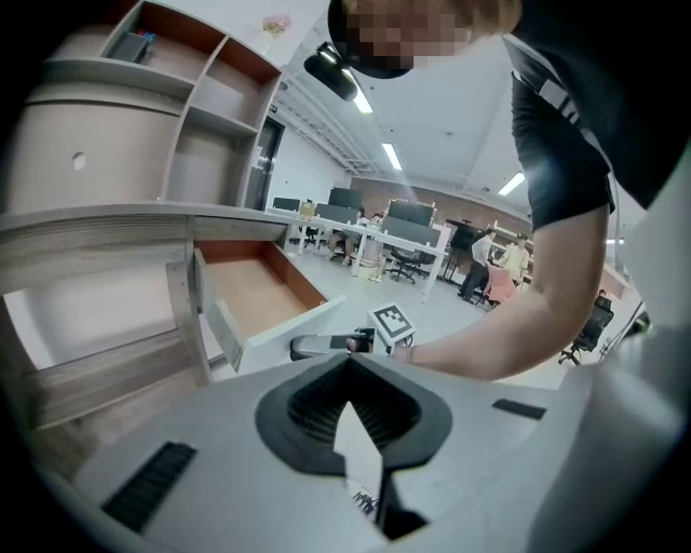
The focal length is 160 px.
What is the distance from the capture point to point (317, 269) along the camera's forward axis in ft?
7.703

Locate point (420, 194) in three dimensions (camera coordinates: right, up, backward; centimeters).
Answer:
(207.4, 227.6, -403.7)

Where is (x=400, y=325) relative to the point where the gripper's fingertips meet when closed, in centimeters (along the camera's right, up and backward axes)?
(8.9, -3.5, -16.9)

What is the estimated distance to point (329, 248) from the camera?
9.986 feet

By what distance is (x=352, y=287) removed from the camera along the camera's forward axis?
2.021 metres

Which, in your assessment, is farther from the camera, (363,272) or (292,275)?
(363,272)

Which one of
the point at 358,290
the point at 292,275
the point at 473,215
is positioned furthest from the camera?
the point at 473,215

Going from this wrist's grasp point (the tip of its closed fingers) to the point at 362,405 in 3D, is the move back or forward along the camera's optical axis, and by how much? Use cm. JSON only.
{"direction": "back", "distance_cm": 2.3}

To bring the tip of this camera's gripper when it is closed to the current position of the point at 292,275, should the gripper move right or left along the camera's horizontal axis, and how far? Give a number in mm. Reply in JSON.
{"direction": "left", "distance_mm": 121}

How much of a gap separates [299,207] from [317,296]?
2560 mm

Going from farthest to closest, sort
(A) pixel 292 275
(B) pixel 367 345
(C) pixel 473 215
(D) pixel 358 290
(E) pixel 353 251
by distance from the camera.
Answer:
(C) pixel 473 215
(E) pixel 353 251
(D) pixel 358 290
(A) pixel 292 275
(B) pixel 367 345

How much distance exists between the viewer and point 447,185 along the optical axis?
12.629 ft

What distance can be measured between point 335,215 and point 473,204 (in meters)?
4.014

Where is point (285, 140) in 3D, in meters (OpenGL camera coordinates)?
(-1.383, 3.126, -2.992)

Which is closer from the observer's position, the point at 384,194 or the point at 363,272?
the point at 363,272

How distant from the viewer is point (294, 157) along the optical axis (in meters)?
3.350

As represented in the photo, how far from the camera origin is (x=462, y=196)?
376.9cm

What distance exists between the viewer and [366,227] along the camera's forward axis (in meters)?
2.259

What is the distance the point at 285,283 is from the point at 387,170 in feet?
16.958

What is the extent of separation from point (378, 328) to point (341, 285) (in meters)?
1.769

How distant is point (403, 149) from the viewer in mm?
3201

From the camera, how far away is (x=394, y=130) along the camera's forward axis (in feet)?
8.420

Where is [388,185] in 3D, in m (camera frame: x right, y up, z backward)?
(1.225, 2.656, -4.298)

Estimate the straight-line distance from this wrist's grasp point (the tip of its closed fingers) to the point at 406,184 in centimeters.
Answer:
512.8

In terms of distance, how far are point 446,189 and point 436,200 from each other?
467 mm

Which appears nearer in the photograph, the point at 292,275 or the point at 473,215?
the point at 292,275

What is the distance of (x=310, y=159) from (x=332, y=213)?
2.639 m
